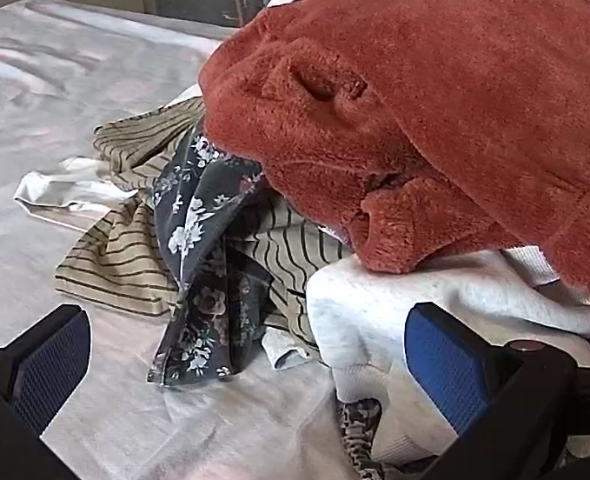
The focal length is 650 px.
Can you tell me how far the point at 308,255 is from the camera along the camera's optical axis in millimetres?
416

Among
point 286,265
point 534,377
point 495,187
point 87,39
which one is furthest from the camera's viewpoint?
point 87,39

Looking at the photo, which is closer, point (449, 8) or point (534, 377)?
point (534, 377)

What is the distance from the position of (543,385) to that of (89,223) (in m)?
0.539

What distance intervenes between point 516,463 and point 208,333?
0.382 meters

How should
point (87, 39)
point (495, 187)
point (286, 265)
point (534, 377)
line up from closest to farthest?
point (534, 377)
point (495, 187)
point (286, 265)
point (87, 39)

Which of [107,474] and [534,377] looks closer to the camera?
[534,377]

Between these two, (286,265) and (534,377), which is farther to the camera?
(286,265)

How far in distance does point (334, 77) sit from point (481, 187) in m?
0.112

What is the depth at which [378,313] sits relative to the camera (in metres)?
0.343

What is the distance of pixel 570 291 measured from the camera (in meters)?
0.358

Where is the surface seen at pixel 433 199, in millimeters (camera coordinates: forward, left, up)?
(340, -73, 20)

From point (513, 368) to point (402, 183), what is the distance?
0.263 m

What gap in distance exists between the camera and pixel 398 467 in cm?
37.8

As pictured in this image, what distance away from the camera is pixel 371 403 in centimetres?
40.3

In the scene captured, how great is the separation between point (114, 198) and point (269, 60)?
0.873 feet

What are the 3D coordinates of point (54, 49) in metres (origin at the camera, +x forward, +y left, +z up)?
(0.975, 0.390, 0.305)

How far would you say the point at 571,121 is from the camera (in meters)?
0.316

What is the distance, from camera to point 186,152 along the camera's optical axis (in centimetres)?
48.9

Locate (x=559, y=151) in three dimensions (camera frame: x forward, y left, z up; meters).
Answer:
(0.316, -0.137, 0.043)

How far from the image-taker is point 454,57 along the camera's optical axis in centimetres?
33.2

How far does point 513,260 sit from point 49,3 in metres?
1.176

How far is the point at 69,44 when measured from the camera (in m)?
0.990
